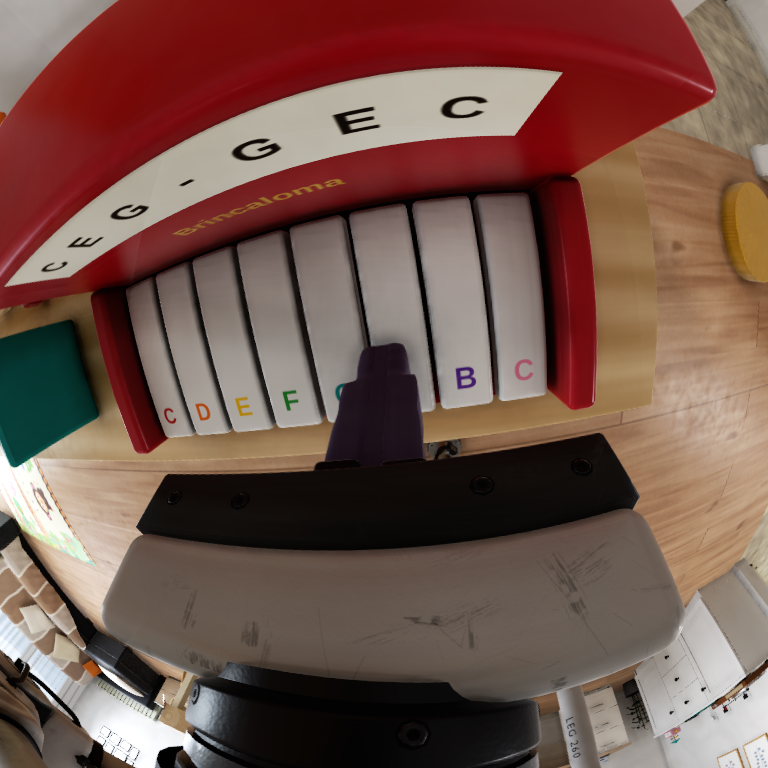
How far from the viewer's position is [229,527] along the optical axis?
0.190ft

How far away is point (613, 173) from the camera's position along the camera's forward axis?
0.526ft

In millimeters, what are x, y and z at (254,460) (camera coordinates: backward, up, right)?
(-1017, -254, -431)

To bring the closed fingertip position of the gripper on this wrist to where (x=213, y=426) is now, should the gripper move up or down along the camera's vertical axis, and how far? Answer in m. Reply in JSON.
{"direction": "down", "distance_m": 0.037}

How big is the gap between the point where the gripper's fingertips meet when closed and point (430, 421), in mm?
90

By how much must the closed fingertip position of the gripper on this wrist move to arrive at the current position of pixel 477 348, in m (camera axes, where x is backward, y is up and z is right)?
(-0.010, 0.009, 0.047)

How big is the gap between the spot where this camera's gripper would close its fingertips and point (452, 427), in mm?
99

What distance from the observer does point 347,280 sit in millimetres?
157

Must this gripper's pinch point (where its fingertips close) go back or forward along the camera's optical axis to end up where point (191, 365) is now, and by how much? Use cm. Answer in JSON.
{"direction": "forward", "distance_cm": 2.6}

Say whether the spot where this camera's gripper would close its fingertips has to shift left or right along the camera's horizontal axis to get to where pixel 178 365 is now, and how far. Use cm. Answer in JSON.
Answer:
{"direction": "left", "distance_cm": 13.1}

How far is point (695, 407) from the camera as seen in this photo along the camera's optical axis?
0.83 meters

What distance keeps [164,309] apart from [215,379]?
5.6 cm

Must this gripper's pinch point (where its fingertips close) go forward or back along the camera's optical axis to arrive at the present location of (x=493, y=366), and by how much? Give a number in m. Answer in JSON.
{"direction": "forward", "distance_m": 0.023}

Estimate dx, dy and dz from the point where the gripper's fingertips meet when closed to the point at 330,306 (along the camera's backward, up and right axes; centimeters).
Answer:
(-0.9, 3.0, -2.8)

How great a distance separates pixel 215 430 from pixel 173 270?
0.10m

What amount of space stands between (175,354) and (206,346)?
2.5 centimetres

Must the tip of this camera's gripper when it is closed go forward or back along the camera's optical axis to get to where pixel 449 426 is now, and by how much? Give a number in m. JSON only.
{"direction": "forward", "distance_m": 0.076}

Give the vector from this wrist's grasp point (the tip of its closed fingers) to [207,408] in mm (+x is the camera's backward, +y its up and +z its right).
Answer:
(-34, -25, -112)

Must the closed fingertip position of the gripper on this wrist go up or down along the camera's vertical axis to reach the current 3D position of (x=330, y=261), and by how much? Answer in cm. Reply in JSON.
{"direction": "up", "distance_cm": 5.1}

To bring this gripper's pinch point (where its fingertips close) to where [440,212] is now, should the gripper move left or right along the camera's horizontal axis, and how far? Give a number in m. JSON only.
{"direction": "right", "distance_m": 0.026}
